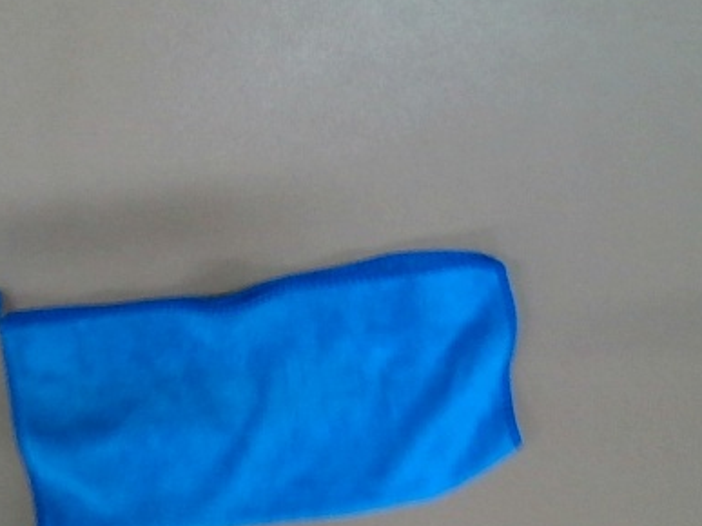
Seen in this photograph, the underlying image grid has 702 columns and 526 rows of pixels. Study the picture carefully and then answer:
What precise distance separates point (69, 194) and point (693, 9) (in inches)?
12.80

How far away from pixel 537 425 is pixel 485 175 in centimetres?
14.8

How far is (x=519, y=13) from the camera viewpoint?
0.363 metres

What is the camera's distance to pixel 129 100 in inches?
13.88

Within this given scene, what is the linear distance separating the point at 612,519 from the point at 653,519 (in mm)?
25

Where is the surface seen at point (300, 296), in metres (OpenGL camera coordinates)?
(-0.028, -0.019, -0.379)

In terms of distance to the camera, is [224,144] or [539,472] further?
[539,472]

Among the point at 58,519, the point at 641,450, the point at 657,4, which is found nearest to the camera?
the point at 657,4

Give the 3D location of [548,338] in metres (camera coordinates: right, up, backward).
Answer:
(0.108, -0.043, -0.401)

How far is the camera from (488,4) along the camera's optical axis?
361mm

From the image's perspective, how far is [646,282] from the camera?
399 millimetres

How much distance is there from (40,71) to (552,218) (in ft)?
0.899

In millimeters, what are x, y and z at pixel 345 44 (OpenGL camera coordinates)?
(-4, 107, -358)

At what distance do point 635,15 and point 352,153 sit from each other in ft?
0.498

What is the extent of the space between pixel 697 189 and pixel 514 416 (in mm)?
153

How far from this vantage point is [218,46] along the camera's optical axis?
352mm

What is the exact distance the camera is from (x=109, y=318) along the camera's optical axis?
1.222 ft

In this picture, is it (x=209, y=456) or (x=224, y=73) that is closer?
(x=224, y=73)

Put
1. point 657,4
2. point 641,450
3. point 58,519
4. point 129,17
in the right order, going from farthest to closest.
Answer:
1. point 641,450
2. point 58,519
3. point 657,4
4. point 129,17

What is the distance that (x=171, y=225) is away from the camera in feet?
1.208

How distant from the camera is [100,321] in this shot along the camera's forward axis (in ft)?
1.221

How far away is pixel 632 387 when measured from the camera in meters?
0.411

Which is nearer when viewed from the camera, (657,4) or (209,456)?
(657,4)
